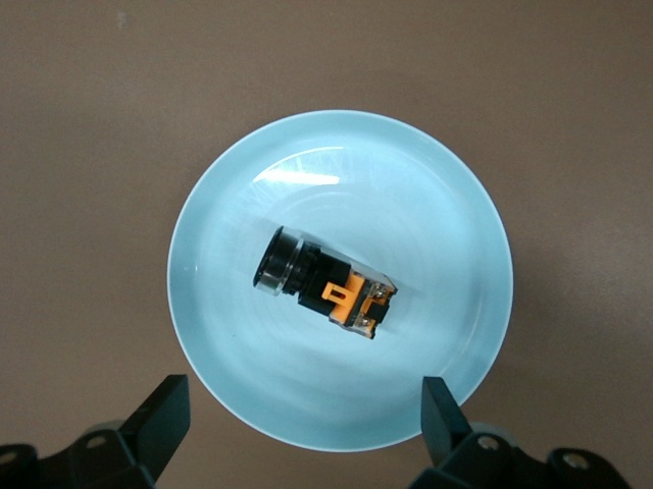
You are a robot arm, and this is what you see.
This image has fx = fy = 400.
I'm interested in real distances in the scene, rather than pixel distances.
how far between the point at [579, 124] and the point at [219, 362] 23.8 cm
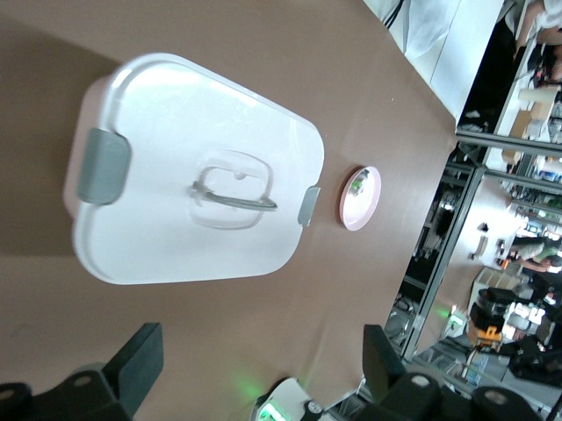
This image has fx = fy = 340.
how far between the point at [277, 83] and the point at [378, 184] 48.7 cm
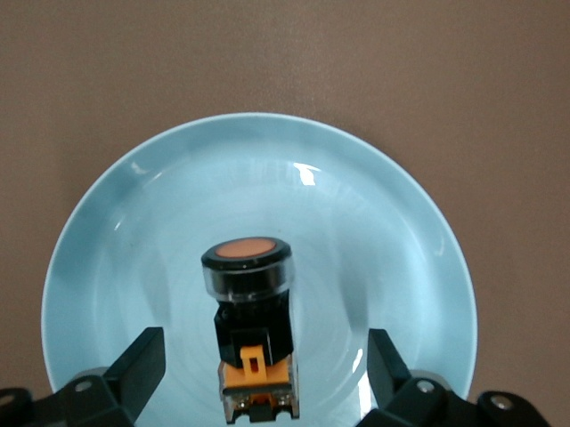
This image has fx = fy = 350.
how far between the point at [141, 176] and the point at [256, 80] 6.8 cm
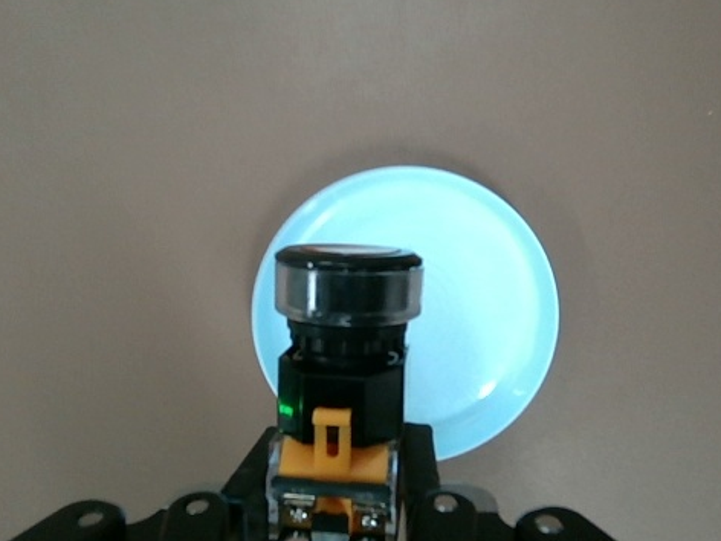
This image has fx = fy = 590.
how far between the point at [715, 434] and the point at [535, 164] 22.1 cm
